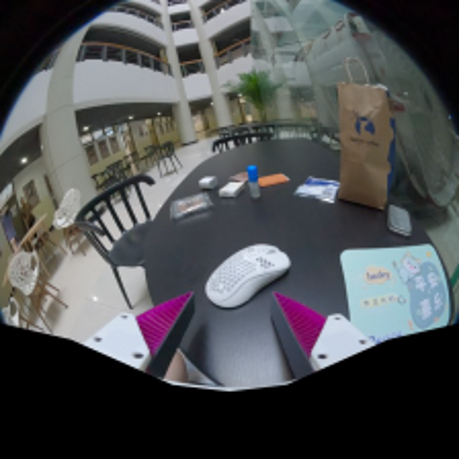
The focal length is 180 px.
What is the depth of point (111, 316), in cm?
109.1
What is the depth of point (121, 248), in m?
0.930
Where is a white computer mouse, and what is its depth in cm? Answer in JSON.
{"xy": [253, 269], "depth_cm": 21.8}
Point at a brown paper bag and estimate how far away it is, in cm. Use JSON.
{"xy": [367, 134], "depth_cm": 23.3}
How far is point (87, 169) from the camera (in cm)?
316.0
